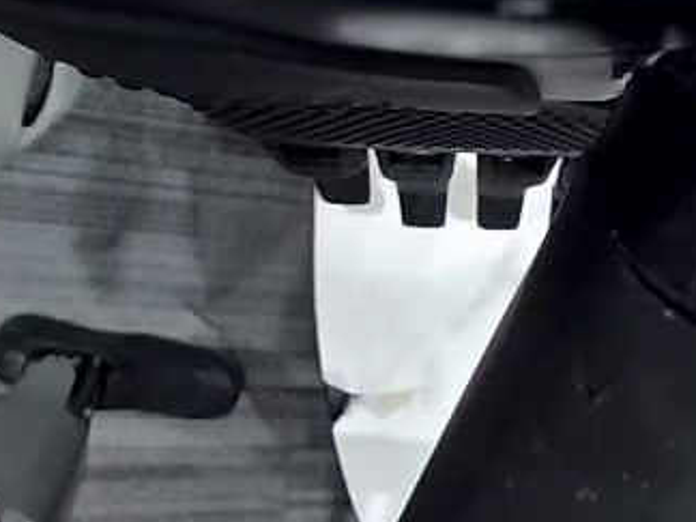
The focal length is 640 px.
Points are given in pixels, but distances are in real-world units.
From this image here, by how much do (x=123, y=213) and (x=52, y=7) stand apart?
24.87 inches

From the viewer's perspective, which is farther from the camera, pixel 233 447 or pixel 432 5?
pixel 233 447

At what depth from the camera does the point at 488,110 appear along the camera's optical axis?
0.07 m

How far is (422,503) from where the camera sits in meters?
0.07

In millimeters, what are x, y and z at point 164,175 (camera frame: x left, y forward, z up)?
(163, 662, 77)

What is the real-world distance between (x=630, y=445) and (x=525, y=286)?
0.02 metres

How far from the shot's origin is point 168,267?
0.67 m

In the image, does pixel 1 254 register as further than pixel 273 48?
Yes

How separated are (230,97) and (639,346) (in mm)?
49

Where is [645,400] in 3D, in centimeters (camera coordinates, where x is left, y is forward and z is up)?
(-2.9, 5.9, -1.4)

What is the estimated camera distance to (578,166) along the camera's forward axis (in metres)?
0.07

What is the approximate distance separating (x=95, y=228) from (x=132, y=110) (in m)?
0.11

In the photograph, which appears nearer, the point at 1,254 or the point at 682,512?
the point at 682,512

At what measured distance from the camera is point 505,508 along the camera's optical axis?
64mm

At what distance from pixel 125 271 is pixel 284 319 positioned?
14.9cm

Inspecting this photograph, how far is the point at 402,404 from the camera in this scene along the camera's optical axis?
9.73 inches

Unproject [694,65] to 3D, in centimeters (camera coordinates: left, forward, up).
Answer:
(-3.3, 5.7, 1.9)

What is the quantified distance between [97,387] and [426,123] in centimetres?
63.1

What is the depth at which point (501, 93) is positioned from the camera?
61mm

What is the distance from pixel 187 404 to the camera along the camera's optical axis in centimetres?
67.3

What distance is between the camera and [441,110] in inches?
2.73
